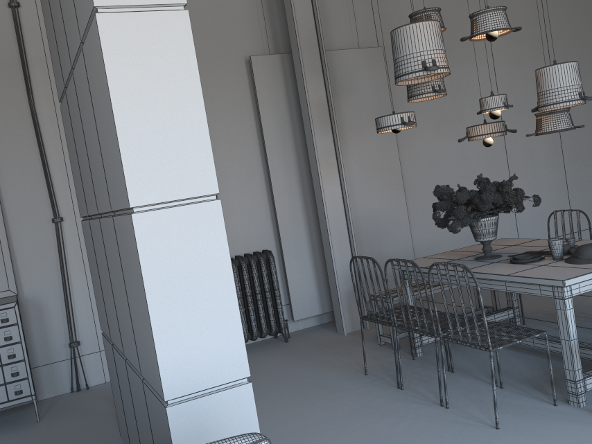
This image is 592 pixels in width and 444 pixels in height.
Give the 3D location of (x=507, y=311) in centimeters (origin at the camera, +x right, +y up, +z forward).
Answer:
(191, -81, 563)

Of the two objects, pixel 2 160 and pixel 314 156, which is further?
pixel 314 156

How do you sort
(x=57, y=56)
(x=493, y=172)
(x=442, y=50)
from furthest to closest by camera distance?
(x=493, y=172) → (x=442, y=50) → (x=57, y=56)

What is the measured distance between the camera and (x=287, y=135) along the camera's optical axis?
6.59 m

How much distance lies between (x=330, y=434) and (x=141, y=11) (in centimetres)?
275

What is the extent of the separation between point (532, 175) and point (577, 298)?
2472 millimetres

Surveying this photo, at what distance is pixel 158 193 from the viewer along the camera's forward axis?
2.55 m

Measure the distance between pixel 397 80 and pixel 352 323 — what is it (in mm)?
2759

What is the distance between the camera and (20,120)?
18.5 feet

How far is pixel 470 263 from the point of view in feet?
15.4

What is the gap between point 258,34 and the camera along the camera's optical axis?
665 cm

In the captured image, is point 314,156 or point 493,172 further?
point 493,172

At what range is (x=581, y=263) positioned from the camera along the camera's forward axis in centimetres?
402

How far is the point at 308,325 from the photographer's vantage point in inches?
270

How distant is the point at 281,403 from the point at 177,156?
2626 mm

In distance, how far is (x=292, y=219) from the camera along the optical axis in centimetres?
660

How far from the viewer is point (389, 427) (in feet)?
12.7

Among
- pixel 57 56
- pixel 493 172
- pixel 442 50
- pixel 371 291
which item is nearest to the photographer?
pixel 57 56

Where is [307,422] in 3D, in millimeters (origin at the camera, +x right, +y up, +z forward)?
(77, -1359, 4158)

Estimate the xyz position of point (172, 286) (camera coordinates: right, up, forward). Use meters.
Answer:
(-0.52, -0.27, 2.57)

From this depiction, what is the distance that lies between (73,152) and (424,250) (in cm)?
470

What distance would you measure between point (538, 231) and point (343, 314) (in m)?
3.51

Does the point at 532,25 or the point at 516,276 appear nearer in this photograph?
the point at 516,276
